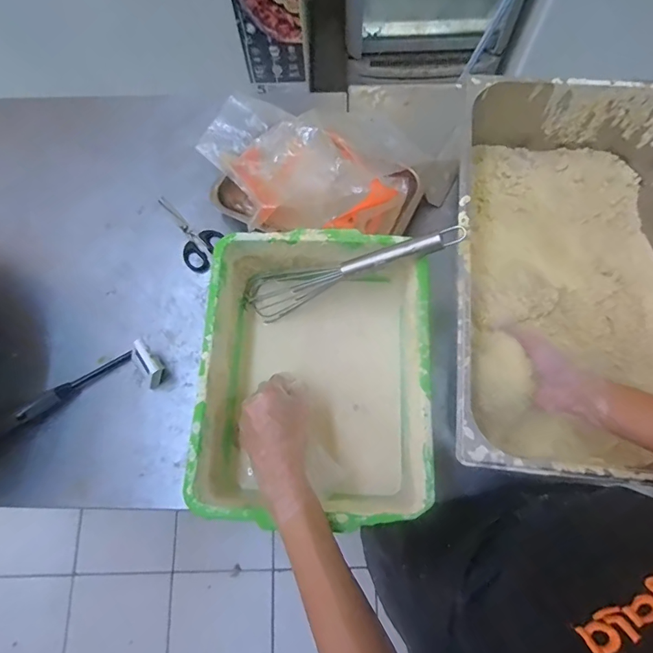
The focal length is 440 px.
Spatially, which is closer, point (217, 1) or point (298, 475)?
point (298, 475)

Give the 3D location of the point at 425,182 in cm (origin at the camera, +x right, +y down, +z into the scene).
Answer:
(15.4, -22.4, 68.2)

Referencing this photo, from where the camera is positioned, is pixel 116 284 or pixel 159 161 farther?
pixel 159 161

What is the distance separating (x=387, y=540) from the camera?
1.926 feet

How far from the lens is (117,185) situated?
0.73m

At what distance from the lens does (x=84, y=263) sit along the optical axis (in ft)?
2.25

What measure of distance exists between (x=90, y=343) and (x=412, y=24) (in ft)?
4.36

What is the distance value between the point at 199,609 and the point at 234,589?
11.5cm

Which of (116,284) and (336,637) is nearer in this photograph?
(336,637)

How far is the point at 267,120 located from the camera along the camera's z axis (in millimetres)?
671

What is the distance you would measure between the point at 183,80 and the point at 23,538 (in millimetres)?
1404

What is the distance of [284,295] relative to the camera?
2.087ft

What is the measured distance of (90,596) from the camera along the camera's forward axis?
131.9cm

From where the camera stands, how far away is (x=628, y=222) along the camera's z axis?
652 millimetres

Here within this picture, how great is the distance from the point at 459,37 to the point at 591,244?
41.39 inches

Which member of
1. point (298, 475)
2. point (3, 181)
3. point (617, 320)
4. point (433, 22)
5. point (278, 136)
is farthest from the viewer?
point (433, 22)

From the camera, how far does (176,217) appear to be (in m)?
0.70

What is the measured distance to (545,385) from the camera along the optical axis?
522 mm

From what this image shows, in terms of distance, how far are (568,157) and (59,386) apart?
82.2cm

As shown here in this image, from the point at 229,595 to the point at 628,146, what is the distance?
1.40 m

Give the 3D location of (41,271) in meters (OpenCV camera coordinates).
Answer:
(-0.446, -0.087, 0.686)

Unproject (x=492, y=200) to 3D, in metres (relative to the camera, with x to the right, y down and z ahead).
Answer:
(0.254, -0.193, 0.671)

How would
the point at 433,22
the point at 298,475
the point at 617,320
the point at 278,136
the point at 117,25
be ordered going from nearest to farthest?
the point at 298,475
the point at 617,320
the point at 278,136
the point at 117,25
the point at 433,22
